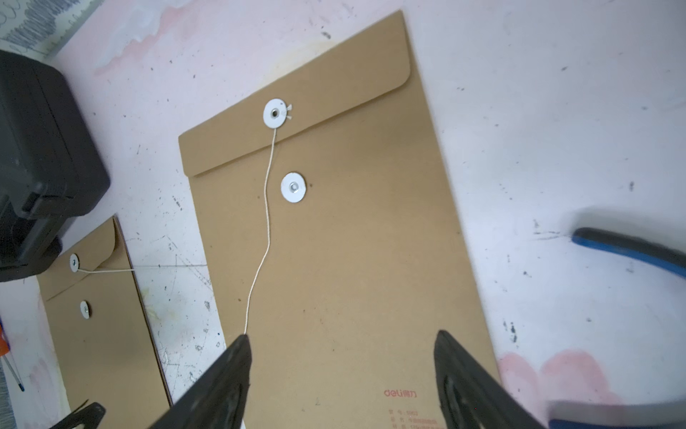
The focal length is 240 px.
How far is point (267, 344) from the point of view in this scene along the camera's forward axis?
23.1cm

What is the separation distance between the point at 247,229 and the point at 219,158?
7.1 cm

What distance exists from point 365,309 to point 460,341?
0.230 ft

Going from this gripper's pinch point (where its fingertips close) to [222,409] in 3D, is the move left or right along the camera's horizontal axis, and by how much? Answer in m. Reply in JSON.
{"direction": "left", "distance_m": 0.038}

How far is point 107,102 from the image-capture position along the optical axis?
0.301 m

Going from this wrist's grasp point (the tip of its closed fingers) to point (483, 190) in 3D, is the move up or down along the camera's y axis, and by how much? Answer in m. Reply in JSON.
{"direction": "up", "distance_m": 0.063}

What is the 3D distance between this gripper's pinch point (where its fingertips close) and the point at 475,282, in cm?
11.5

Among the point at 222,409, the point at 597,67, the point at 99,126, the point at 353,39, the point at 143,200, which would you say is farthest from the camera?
the point at 99,126

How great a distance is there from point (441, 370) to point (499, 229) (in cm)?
10.5

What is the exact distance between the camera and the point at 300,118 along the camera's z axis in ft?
0.672

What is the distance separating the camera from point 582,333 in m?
0.146

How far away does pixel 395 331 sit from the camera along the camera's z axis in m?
0.186

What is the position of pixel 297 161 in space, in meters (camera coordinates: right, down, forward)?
(-0.037, -0.039, 0.209)

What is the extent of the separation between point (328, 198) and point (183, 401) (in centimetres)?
15.1

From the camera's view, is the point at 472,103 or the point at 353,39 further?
the point at 353,39

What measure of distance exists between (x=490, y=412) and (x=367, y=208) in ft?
0.452

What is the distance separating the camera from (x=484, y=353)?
165mm

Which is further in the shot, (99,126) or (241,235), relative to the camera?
(99,126)

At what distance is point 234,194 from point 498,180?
0.222 metres

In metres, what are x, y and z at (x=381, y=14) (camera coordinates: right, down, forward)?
(0.031, -0.135, 0.179)

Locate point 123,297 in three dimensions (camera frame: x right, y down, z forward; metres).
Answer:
(-0.278, 0.105, 0.308)

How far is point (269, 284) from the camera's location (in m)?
0.226

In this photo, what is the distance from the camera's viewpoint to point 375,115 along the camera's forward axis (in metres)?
0.184

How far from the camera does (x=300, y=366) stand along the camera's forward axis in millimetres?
219

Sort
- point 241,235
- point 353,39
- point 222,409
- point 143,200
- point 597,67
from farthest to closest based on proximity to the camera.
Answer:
point 143,200
point 241,235
point 353,39
point 597,67
point 222,409

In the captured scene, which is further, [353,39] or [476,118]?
[353,39]

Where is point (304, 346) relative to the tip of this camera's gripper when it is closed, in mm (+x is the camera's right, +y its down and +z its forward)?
(-32, 64, 121)
